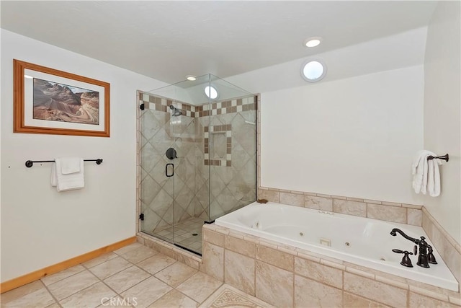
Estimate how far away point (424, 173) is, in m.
1.418
